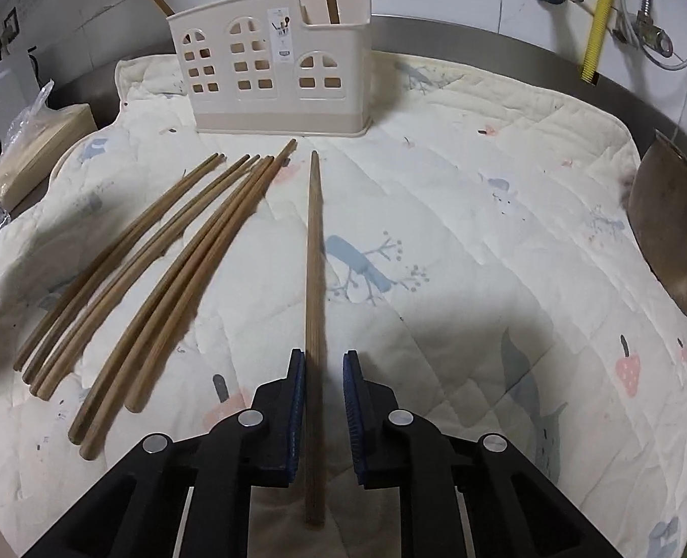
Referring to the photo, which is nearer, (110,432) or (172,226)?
(110,432)

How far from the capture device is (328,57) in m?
0.21

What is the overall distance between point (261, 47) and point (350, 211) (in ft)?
0.56

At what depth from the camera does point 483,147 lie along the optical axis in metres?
0.26

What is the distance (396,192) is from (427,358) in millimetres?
122

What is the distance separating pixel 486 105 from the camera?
28.4 cm

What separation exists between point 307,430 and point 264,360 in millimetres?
37

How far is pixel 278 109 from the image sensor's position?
251 mm

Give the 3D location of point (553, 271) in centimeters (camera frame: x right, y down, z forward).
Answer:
(13.3, -0.5, 16.3)

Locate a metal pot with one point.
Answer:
(674, 232)

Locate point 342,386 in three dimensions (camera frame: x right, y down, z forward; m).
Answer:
(0.000, 0.044, 0.123)

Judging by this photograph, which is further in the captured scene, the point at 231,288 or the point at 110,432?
the point at 231,288

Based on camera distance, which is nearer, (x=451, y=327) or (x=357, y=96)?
(x=451, y=327)

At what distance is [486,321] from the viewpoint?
0.14 meters

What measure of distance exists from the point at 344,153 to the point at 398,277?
13.5cm

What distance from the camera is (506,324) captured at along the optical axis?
0.460 ft

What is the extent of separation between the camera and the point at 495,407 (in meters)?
0.11

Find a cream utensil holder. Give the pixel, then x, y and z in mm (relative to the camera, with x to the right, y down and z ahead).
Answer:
(270, 70), at (-60, -182, 221)

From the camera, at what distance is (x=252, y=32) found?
0.19 meters

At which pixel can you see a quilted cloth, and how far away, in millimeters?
(472,191), 212 millimeters
